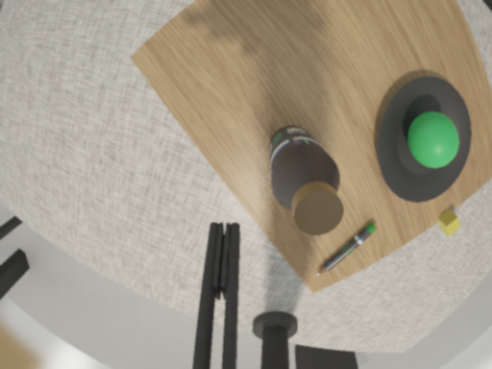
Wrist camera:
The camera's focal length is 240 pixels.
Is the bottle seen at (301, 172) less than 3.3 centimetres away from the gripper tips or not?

No.

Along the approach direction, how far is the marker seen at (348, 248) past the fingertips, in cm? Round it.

It's 11 centimetres.

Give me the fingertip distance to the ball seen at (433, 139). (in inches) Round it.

Estimated at 9 inches.

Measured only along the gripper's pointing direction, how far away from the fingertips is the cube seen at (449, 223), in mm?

Something like 105 millimetres.

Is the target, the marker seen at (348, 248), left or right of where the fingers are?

Hmm, right.

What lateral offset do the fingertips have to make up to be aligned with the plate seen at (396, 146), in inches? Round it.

Close to 8 inches right.

